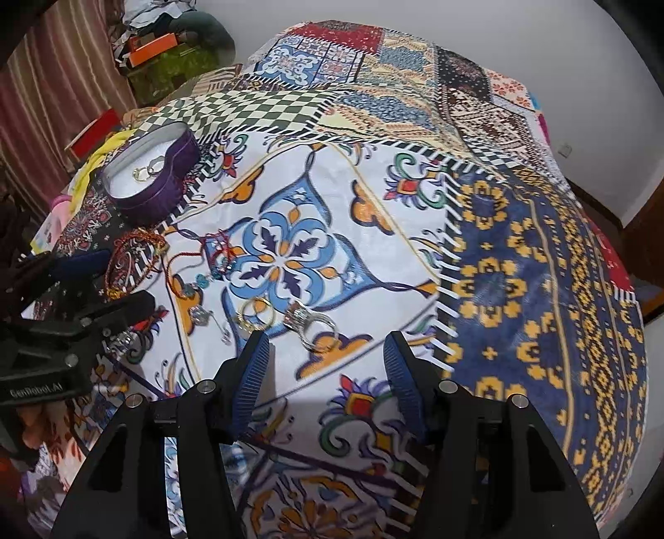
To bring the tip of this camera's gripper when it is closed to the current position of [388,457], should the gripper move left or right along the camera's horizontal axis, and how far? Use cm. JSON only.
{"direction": "right", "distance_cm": 2.4}

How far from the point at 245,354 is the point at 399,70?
0.596 meters

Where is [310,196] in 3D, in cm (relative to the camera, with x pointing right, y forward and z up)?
(-0.8, 16.1, 5.0)

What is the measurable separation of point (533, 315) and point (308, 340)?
0.118 meters

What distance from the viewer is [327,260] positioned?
152mm

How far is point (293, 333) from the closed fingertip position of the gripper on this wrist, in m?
0.018

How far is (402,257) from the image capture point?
0.480ft

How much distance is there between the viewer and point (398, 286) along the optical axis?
0.457 feet

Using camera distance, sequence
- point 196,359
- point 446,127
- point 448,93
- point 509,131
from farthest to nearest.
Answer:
point 448,93
point 509,131
point 446,127
point 196,359

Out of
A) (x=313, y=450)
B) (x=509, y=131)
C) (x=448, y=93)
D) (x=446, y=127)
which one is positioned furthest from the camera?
(x=448, y=93)

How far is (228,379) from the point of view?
0.267 ft

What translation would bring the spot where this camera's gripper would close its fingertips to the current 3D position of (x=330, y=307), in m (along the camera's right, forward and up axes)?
(0.003, 0.011, 0.018)

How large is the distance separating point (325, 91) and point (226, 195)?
0.578 ft

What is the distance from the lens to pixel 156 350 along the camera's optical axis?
124 millimetres

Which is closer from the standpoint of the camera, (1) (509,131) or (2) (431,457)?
(2) (431,457)

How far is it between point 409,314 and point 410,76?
0.534 metres

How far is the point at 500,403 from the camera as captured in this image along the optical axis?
0.208 ft

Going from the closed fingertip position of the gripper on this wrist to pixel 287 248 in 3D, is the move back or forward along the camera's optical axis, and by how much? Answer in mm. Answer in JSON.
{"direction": "forward", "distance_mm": 27}

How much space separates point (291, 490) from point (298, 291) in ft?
0.349

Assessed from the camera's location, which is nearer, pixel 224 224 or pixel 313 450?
pixel 313 450

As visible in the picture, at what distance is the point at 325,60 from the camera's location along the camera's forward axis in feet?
1.377

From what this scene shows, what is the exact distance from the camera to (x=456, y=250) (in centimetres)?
14.2

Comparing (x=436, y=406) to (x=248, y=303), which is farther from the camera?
(x=248, y=303)

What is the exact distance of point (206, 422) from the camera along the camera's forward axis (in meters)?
0.060

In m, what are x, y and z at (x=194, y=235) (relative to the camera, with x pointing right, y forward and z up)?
(-0.090, 0.162, 0.027)

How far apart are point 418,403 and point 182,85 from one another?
131.6 centimetres

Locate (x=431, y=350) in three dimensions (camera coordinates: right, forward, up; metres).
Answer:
(0.051, 0.111, -0.036)
